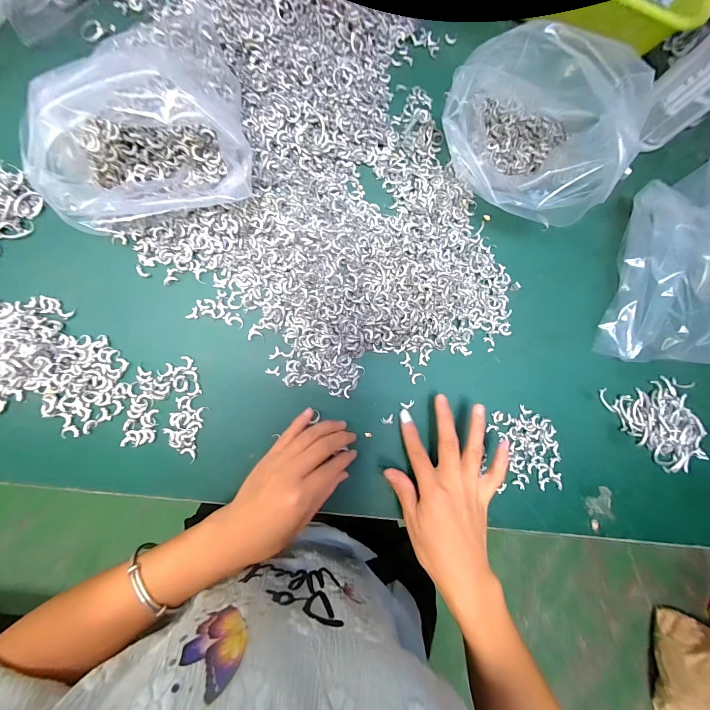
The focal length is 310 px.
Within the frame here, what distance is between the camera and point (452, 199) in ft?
1.147

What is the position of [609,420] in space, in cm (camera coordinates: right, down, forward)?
(28.8, 7.4, 34.6)

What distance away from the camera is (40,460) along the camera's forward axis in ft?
0.928

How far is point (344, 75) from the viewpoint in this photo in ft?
1.121

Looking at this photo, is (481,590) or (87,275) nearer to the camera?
(481,590)

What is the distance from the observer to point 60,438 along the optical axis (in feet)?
0.931

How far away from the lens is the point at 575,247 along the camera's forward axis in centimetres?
36.5

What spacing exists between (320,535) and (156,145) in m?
0.453

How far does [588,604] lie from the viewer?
106.1 cm

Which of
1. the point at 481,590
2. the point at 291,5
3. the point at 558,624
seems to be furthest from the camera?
the point at 558,624

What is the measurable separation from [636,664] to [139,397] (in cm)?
171.5

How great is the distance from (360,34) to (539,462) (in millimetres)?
509

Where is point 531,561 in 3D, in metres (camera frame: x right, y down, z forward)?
(0.613, 0.715, 1.061)

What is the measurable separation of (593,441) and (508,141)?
1.156 ft

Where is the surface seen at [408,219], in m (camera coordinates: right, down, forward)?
(0.060, -0.152, 0.343)

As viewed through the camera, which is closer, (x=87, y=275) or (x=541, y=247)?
(x=87, y=275)

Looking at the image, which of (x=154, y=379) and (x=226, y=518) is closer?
(x=226, y=518)

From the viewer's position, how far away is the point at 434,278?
1.081ft

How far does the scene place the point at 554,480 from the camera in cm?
32.6

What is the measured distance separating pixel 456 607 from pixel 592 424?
24.2 cm

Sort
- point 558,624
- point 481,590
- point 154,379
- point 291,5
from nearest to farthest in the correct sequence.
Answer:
point 481,590 → point 154,379 → point 291,5 → point 558,624

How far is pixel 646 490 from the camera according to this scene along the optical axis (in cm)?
34.3

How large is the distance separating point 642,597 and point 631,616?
0.077m
